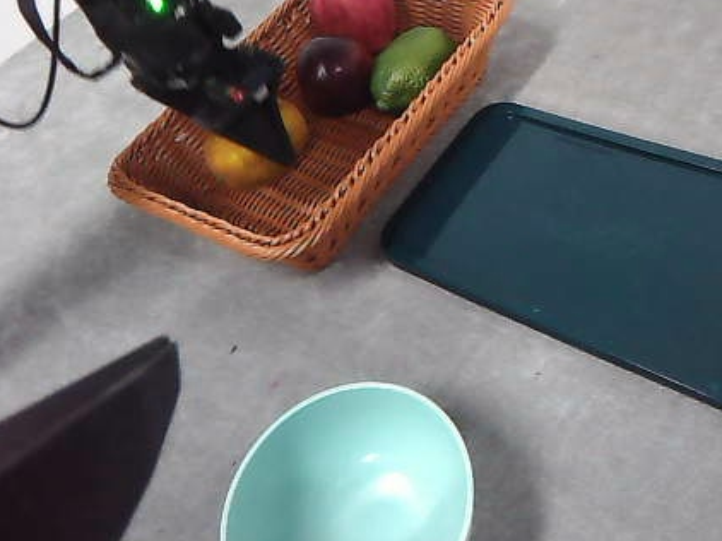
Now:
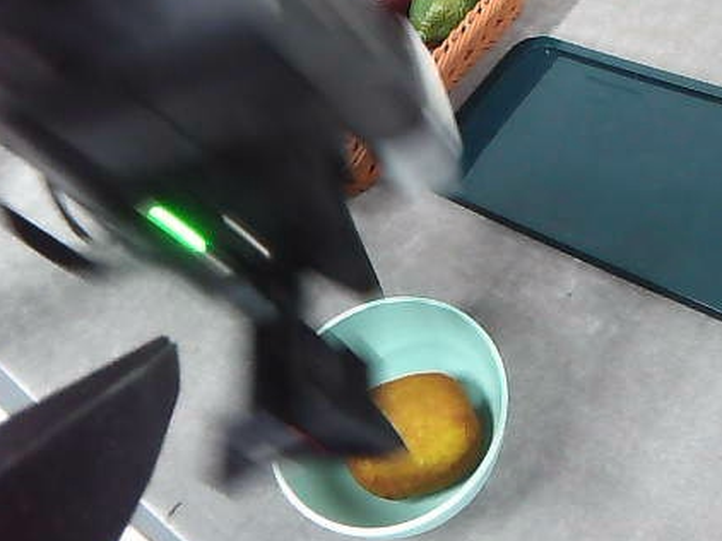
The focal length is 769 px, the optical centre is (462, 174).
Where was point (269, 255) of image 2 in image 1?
moved
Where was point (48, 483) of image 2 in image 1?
on the gripper
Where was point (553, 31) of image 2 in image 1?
[516, 97]
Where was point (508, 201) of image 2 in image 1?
[473, 275]
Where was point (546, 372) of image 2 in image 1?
[515, 460]
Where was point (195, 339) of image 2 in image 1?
hidden
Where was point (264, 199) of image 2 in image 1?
moved
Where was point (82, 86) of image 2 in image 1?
moved
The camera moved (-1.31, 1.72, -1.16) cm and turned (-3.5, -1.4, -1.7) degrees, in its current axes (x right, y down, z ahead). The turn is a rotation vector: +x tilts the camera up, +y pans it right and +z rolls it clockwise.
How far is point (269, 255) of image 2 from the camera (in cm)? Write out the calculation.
In image 1: it moved, so can't triangulate
Depth by eye ~ 23.7 cm
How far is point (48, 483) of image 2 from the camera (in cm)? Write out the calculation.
In image 1: it moves with the camera, so can't triangulate
Depth by eye ~ 9.0 cm
